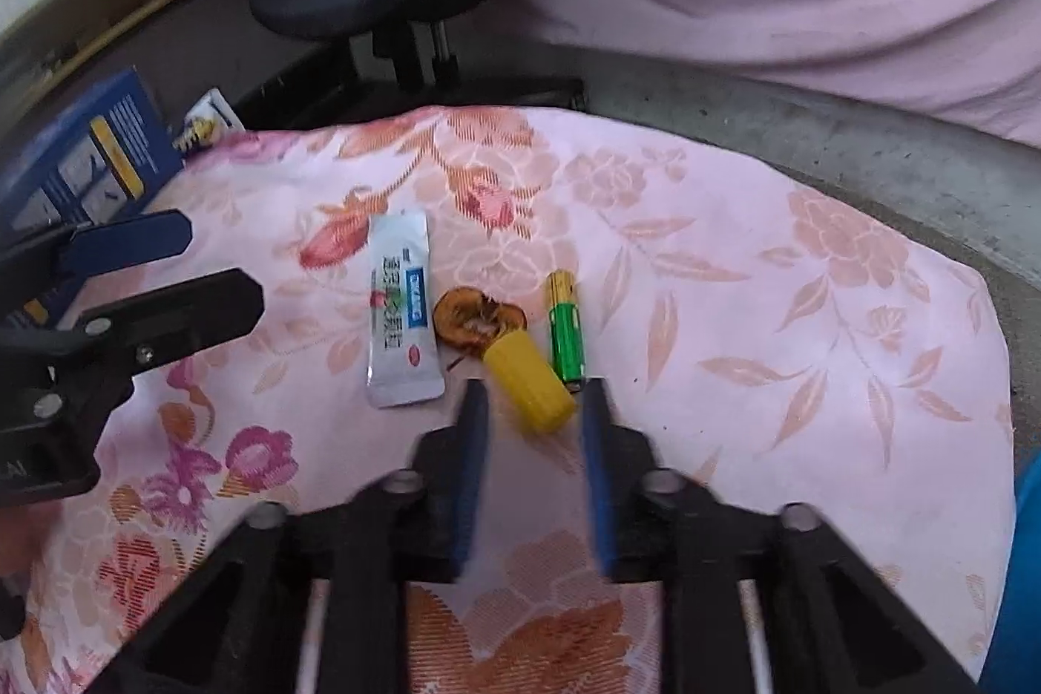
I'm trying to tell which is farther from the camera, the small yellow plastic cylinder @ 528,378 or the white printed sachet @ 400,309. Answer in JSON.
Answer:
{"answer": "white printed sachet"}
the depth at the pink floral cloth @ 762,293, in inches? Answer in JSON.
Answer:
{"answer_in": 5.9}
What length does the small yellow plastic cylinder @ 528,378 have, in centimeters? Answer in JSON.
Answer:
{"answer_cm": 3.3}
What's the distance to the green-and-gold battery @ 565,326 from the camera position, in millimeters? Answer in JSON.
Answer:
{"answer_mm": 146}
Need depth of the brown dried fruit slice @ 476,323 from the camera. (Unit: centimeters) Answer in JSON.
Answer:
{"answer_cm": 14.8}
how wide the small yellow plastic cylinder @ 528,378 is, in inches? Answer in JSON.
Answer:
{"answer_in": 0.6}
